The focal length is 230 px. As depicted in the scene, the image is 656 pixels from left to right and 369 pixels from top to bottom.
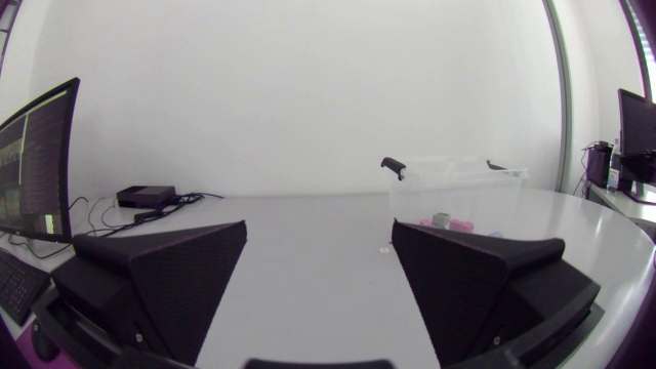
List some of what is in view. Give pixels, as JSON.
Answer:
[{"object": "container", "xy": [457, 168]}]

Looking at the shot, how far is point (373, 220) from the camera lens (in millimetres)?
584

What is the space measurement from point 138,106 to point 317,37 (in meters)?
0.758

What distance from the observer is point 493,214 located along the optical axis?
33.3cm

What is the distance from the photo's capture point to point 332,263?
0.402m

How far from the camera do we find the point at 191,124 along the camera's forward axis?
0.749 metres

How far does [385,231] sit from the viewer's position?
20.52 inches

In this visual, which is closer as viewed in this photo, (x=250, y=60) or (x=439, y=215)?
(x=439, y=215)

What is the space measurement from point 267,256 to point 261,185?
402mm

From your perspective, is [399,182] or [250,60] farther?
[250,60]

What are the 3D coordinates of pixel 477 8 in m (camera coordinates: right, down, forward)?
(0.710, -0.709, 0.672)

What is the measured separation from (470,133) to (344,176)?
0.548 m

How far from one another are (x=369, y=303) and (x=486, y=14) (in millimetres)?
1195

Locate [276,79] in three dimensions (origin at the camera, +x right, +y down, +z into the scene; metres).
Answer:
(-0.141, -0.294, 0.731)

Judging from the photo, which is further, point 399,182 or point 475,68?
point 475,68

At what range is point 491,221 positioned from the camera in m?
0.339

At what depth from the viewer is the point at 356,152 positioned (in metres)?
0.788

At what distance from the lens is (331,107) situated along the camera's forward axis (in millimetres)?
755
